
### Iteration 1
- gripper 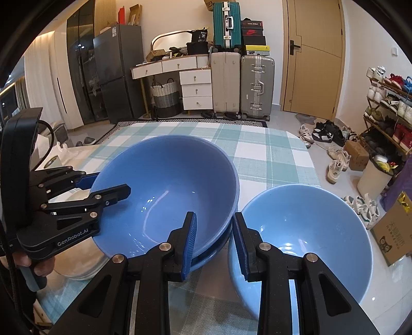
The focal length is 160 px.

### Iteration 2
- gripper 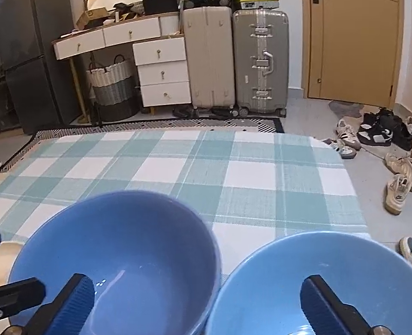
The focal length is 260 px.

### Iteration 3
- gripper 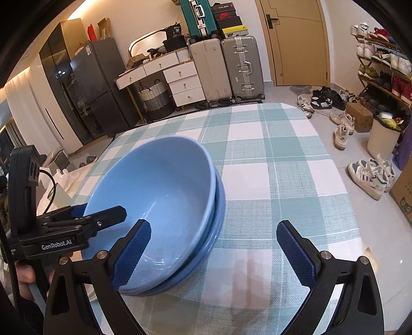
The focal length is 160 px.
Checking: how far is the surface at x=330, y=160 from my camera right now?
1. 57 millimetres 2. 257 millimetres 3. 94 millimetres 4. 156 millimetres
2

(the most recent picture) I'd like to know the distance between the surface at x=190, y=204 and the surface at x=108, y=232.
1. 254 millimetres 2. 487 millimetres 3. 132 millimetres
3

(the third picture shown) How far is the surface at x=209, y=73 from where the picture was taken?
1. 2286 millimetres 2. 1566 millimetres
2

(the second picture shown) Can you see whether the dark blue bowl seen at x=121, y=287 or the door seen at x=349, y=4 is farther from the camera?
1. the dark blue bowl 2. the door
2

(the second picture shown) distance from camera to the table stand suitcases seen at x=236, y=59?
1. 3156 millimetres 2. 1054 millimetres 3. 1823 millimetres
3

